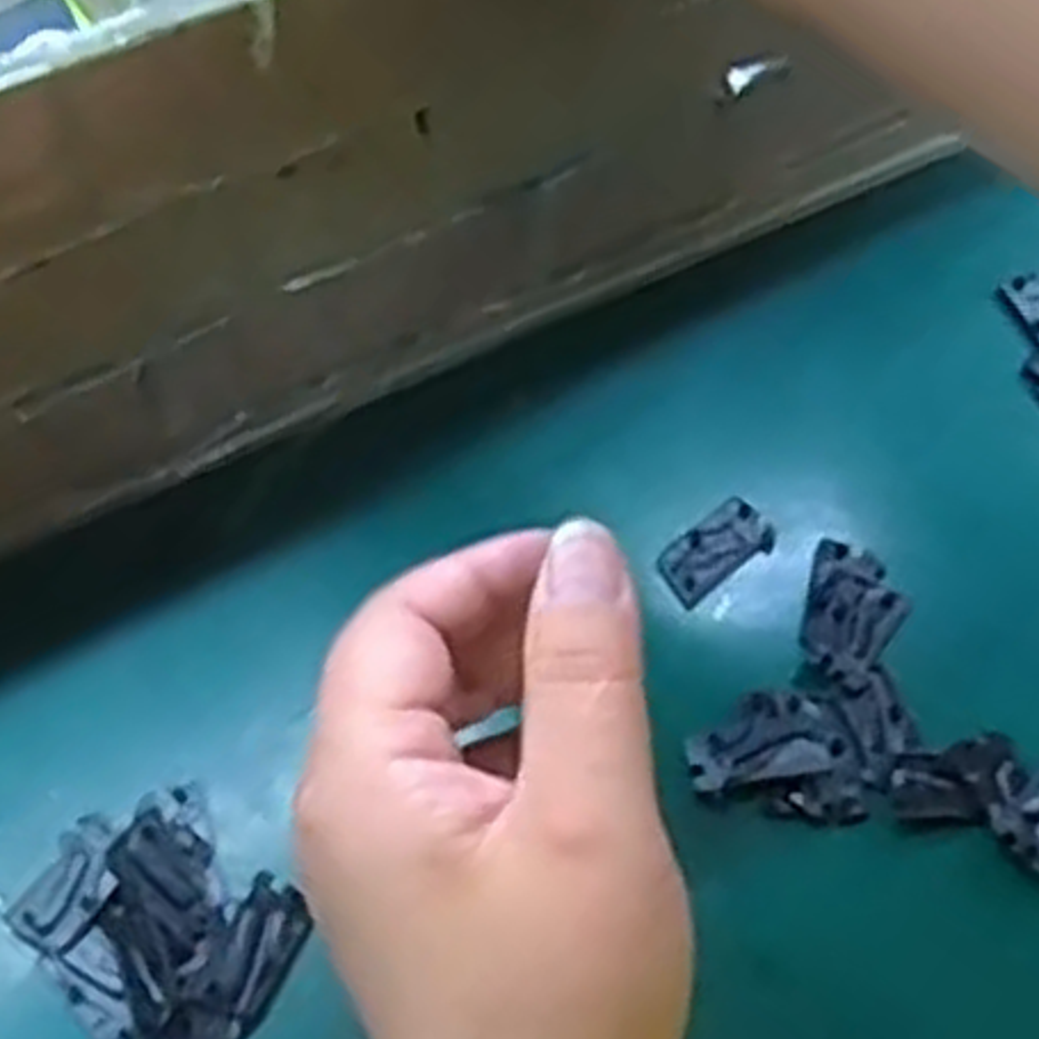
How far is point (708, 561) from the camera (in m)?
0.436
